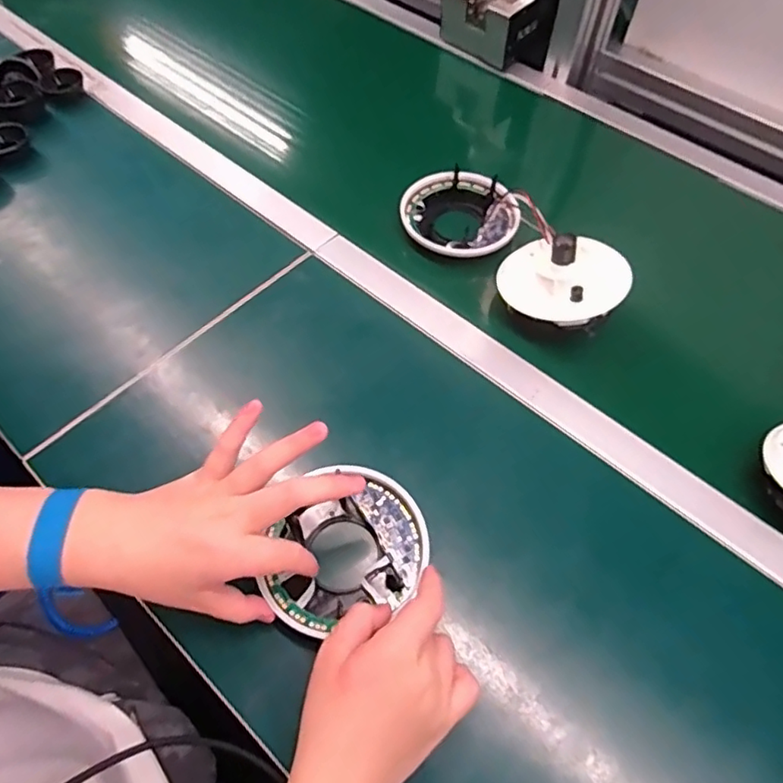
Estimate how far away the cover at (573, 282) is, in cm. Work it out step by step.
Edges: (496, 288), (633, 276)
Real size ≈ 13.6 cm
Size in pixels = √((633 - 496)² + (288 - 276)²) = 138 px
Focal length ≈ 580 px
Depth = focal length × real size / size in pixels = 580 × 13.6 / 138 = 57.2 cm
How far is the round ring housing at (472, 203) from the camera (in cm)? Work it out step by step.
Edges: (399, 212), (521, 212)
Real size ≈ 14.2 cm
Size in pixels = 521 - 399 = 122 px
Depth = focal length × real size / size in pixels = 580 × 14.2 / 122 = 67.5 cm
